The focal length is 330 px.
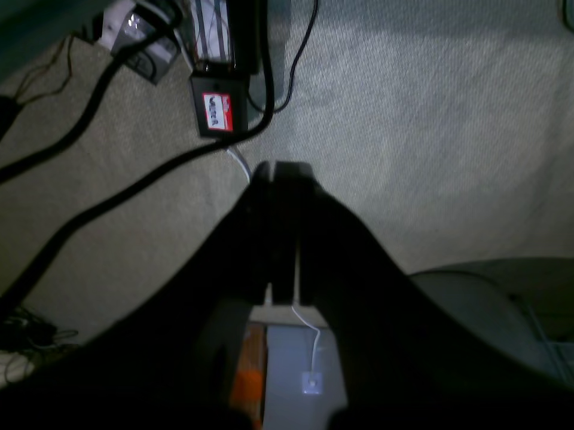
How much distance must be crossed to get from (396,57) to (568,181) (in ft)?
1.664

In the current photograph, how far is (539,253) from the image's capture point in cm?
89.1

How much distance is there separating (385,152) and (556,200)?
0.446 metres

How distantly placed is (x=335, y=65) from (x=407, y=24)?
11.8cm

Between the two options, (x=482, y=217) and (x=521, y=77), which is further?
(x=482, y=217)

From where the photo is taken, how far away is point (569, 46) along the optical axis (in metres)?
0.504

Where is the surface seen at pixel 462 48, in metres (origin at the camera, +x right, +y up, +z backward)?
(0.276, 0.262, -0.512)

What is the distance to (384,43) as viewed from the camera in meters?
0.508

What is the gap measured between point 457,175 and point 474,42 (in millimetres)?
276

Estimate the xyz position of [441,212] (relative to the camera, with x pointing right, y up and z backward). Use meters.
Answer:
(0.369, 0.005, -0.780)

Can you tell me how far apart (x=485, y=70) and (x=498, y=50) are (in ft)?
0.107

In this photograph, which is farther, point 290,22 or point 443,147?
point 443,147

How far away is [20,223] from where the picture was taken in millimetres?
794

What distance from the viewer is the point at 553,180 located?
0.701m

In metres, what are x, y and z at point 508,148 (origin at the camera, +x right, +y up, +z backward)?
(0.440, 0.132, -0.644)

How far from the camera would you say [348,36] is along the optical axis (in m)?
0.499

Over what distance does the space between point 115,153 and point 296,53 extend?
397 mm

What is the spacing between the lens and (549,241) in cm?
85.1

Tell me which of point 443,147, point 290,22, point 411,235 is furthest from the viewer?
point 411,235

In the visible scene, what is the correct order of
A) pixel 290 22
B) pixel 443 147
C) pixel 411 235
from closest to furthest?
1. pixel 290 22
2. pixel 443 147
3. pixel 411 235

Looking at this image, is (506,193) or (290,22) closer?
(290,22)

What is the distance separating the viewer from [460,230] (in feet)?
2.700

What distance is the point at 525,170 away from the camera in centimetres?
68.3
